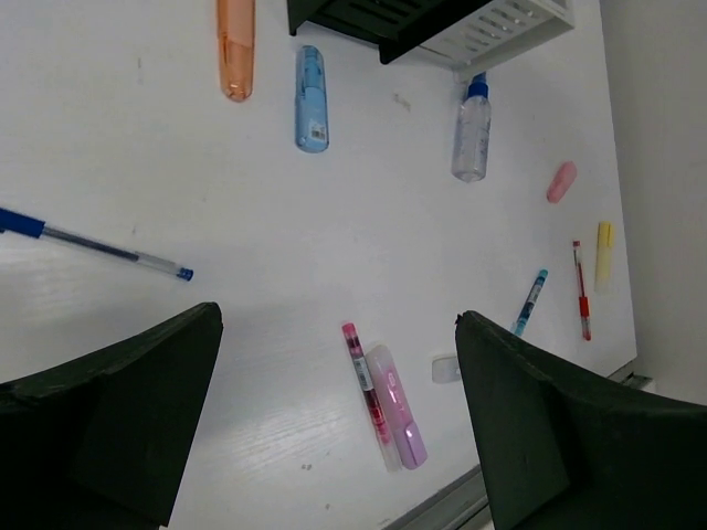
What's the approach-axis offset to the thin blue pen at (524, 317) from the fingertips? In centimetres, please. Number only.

21.2

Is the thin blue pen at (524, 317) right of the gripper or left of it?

right

